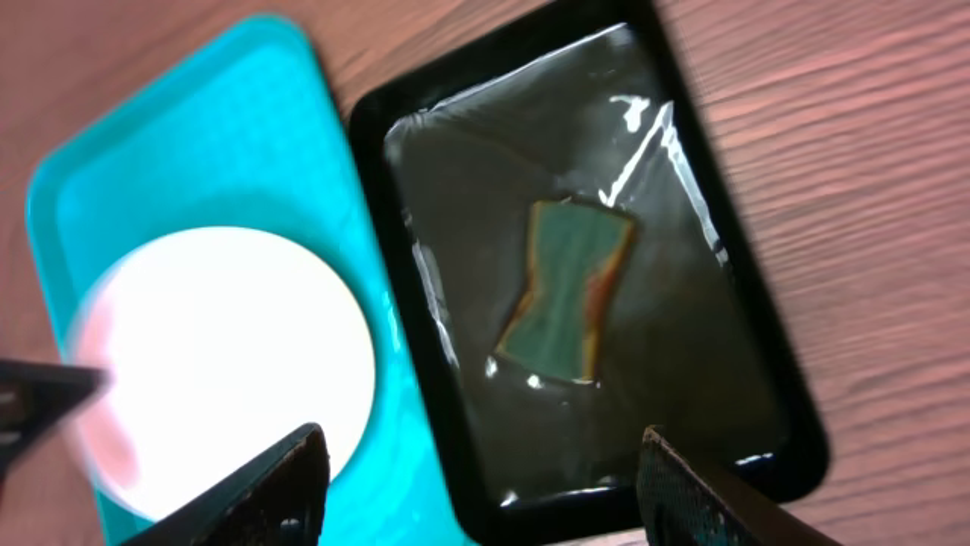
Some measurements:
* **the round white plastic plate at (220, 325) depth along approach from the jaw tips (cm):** 23.4
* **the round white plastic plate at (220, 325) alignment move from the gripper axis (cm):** 19.1 left, 11.3 down
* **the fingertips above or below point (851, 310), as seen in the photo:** below
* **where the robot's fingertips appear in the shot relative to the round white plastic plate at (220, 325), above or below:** below
